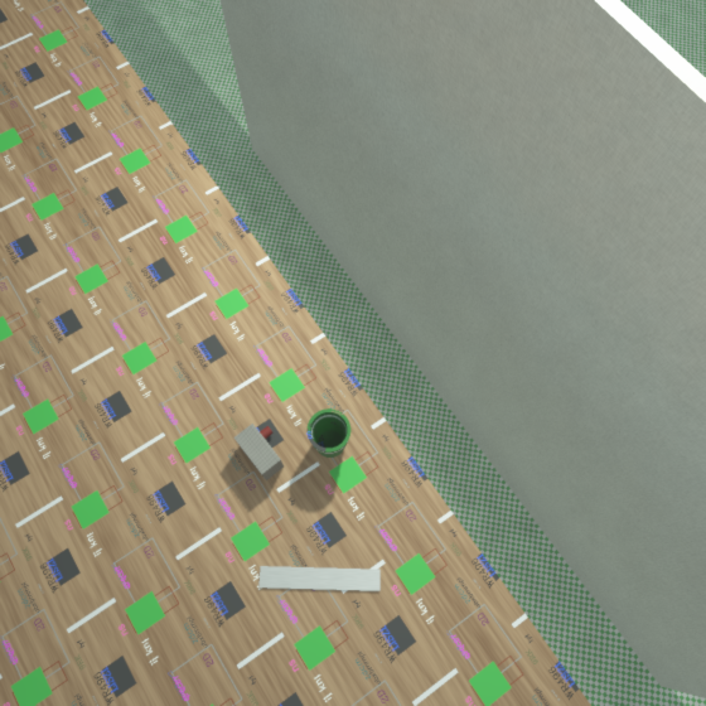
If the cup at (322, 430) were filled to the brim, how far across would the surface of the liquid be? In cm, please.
About 4.8 cm.
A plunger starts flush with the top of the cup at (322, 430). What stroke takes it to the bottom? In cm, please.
About 7.0 cm.
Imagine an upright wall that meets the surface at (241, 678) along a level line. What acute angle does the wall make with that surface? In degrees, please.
About 90 deg.
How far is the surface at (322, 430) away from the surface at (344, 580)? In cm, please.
About 19.9 cm.
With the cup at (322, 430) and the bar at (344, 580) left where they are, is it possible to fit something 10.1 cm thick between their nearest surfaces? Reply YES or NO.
YES.
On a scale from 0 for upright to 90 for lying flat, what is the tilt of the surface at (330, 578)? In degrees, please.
About 90 deg.
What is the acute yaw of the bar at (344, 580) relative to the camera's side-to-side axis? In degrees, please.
About 1 deg.
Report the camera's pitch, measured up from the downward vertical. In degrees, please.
About 21 deg.
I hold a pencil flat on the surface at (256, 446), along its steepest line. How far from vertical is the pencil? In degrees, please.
About 90 deg.
